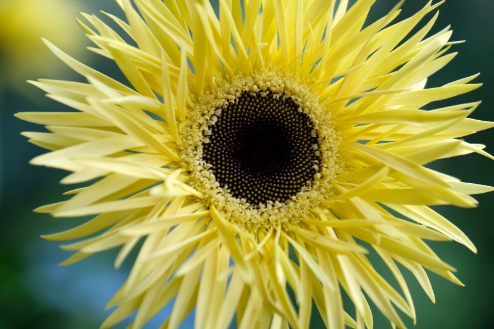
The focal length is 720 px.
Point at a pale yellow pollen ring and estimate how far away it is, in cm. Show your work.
Position in the image: (261, 149)
Opposite edges: (205, 91), (316, 204)
Size in the image = sqrt((316 - 205)**2 + (204 - 91)**2) = 158 px
Actual size ~ 3.5 cm
Depth = focal length * actual size / size in the image = 720 * 3.5 / 158 = 15.9 cm
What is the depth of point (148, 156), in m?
0.14
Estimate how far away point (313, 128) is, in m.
0.16
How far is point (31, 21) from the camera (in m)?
0.14
